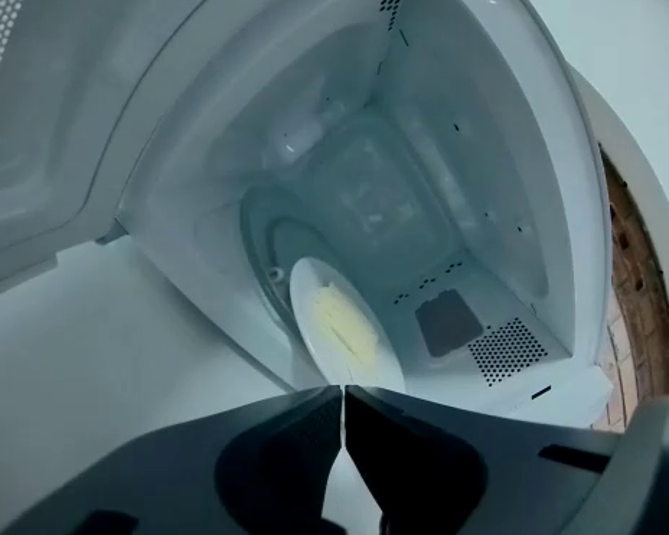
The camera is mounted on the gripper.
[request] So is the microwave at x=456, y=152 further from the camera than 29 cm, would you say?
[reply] No.
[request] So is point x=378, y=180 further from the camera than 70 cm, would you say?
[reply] No.
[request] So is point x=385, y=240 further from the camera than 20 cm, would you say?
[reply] Yes.
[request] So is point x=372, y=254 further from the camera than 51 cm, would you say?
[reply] No.
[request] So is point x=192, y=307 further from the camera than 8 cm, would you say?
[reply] Yes.
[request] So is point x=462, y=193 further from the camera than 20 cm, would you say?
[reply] Yes.
